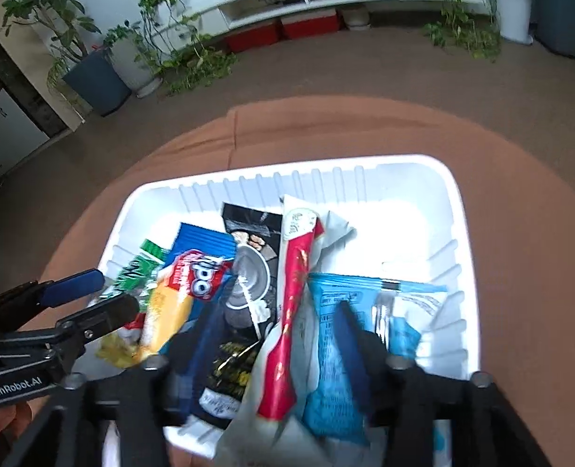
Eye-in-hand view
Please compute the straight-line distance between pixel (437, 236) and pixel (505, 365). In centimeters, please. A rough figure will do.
10
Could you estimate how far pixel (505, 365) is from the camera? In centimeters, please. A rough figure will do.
13
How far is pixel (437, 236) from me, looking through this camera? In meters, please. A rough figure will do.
0.17
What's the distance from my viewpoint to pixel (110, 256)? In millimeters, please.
216
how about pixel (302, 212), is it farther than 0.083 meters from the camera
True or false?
true
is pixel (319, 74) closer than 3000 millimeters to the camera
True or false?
true
